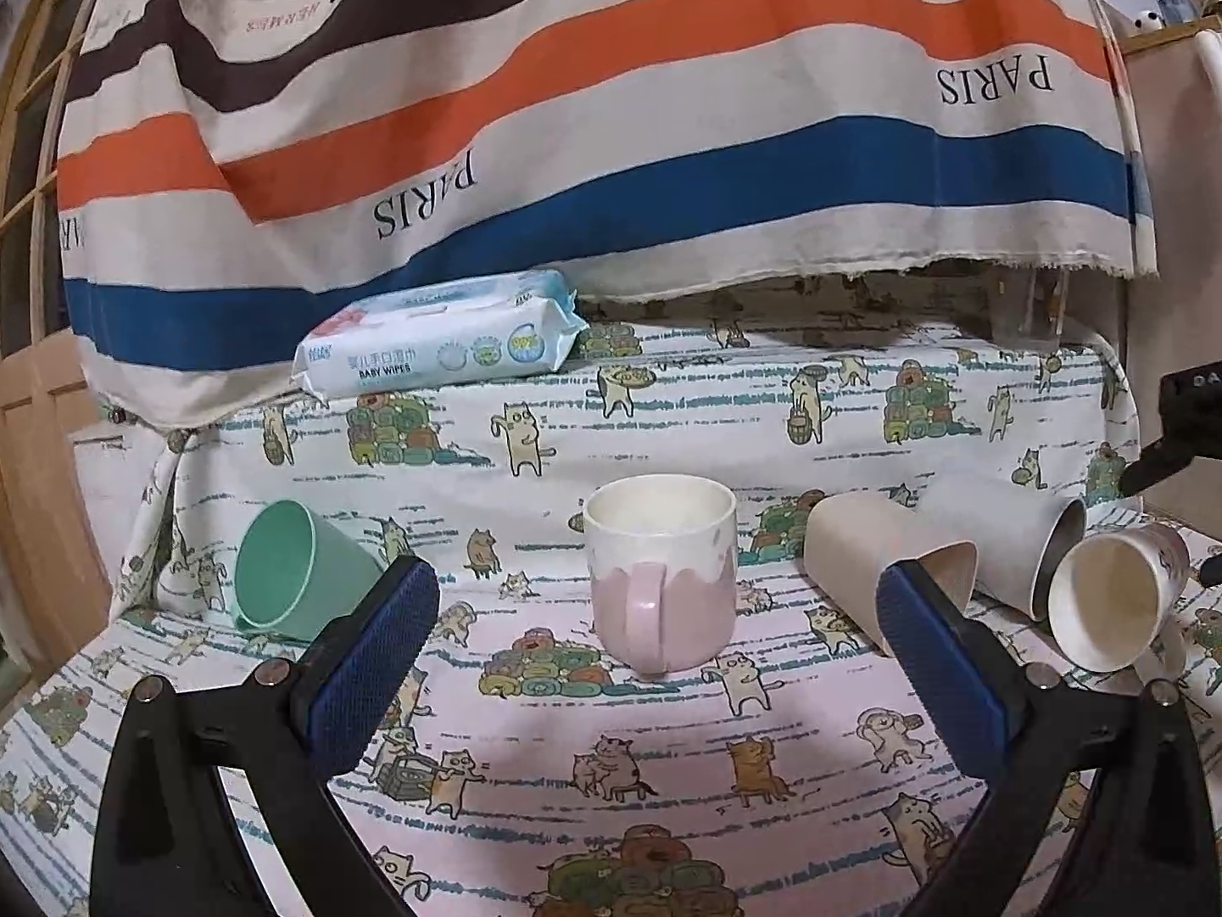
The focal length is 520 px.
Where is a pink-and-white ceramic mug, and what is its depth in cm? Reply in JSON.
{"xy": [672, 564], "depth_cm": 24.1}
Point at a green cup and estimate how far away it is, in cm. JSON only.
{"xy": [324, 579], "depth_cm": 26.1}
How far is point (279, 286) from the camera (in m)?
0.343
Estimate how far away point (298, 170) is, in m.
0.314
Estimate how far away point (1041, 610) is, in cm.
23.9
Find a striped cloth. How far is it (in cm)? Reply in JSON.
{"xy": [352, 70], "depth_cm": 29.2}
